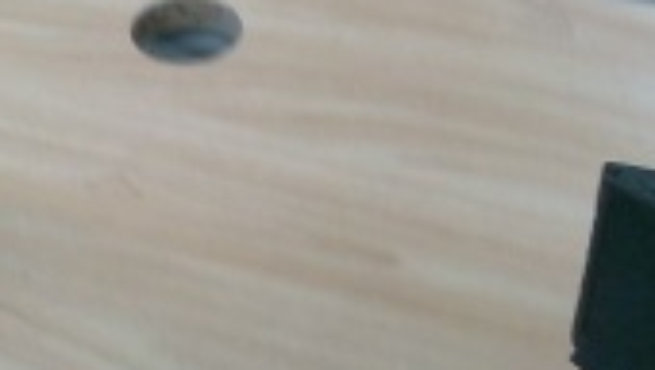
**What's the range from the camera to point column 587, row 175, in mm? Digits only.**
326

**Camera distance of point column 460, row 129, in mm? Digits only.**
337

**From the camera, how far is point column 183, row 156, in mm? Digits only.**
314

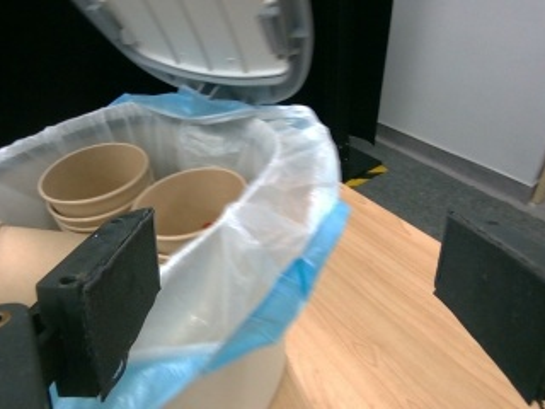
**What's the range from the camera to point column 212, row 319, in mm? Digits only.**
162

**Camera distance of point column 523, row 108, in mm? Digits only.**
1293

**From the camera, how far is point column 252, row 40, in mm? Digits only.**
218

